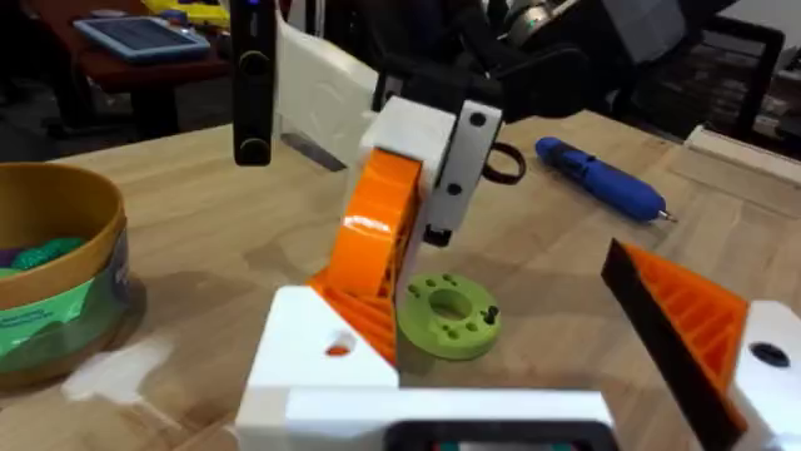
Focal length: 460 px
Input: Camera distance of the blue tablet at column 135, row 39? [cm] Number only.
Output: 93.5
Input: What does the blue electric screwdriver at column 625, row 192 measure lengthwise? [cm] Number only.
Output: 21.0
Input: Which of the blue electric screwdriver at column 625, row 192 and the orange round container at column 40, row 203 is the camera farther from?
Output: blue electric screwdriver
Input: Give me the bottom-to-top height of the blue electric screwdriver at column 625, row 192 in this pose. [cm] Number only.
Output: 3.7
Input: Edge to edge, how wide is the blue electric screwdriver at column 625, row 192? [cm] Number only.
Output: 4.5
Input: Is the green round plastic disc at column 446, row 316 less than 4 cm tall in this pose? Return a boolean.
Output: true
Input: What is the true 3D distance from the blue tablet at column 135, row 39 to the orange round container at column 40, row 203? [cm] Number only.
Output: 76.8
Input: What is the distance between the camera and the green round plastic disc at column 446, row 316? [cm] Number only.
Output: 39.3
